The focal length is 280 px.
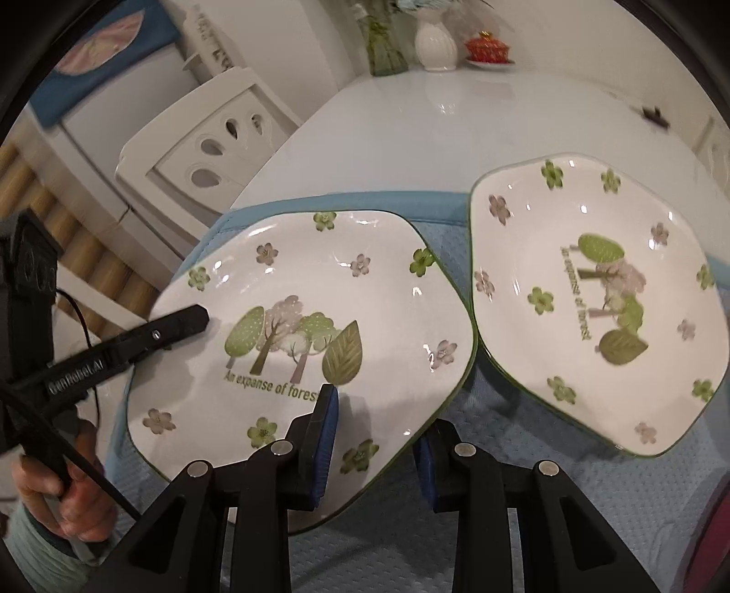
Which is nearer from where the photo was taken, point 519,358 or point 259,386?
point 519,358

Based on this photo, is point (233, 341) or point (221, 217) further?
point (221, 217)

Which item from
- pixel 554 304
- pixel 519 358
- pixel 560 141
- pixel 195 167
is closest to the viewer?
pixel 519 358

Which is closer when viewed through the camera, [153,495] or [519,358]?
[519,358]

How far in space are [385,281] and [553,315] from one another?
0.304ft

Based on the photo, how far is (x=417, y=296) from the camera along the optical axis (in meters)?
0.13

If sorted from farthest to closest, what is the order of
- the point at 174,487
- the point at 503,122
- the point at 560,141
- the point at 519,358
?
the point at 503,122, the point at 560,141, the point at 519,358, the point at 174,487

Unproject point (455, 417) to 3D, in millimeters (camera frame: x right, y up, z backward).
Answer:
(42, -45, -124)

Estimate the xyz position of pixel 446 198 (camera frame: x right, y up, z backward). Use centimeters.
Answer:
(5.8, 9.0, -18.5)

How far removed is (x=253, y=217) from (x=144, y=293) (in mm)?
1210

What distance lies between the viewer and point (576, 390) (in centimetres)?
9.9

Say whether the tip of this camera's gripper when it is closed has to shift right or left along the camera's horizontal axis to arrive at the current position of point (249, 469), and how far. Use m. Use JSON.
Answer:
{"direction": "left", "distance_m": 0.033}

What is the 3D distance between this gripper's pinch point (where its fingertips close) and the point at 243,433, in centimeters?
7.5

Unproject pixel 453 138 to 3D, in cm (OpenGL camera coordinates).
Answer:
(9.4, 19.8, -24.7)

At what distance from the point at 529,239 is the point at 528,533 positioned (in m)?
0.15

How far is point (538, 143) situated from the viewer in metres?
0.21

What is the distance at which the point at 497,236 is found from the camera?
134 millimetres

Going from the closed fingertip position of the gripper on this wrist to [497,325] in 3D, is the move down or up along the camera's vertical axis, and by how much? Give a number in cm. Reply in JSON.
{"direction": "up", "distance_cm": 3.5}

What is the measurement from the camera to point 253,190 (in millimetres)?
308

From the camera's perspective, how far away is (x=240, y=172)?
1.286 ft

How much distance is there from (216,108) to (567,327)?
1.810ft

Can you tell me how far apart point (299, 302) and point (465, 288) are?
0.10 metres

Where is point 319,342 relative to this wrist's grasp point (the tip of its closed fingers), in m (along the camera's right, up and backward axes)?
(-0.027, 0.025, -0.022)

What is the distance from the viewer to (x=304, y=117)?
1.596 feet

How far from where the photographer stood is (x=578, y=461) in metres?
0.09

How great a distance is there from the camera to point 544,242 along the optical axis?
14.0cm
